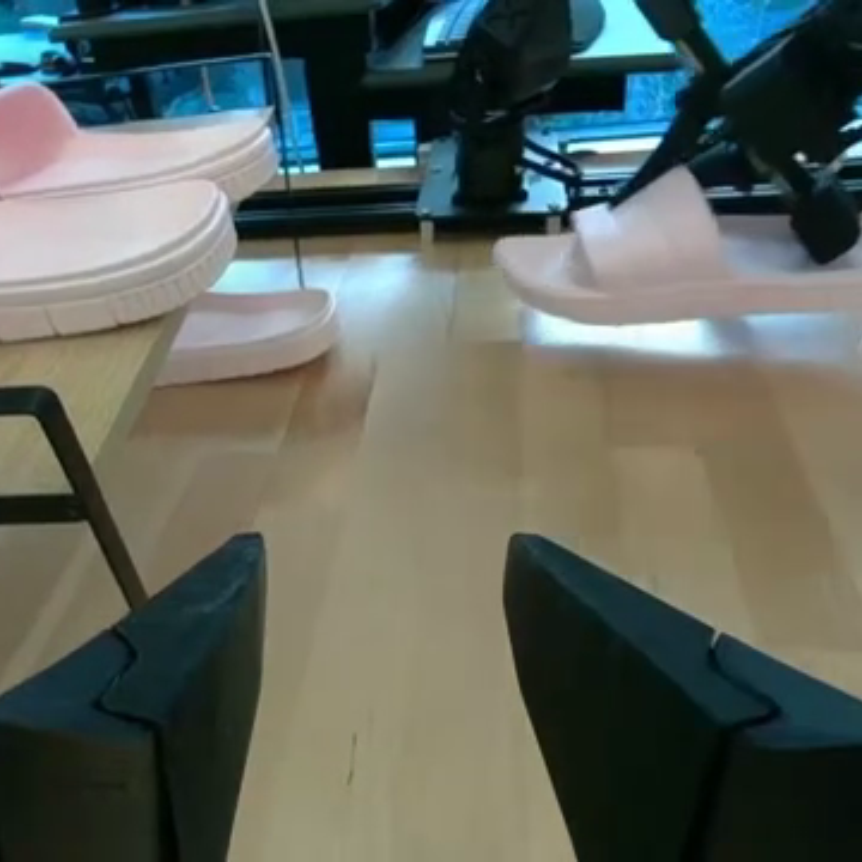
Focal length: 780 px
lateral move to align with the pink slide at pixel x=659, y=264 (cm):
right 19.0
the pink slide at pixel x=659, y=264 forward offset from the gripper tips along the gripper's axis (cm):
36.8
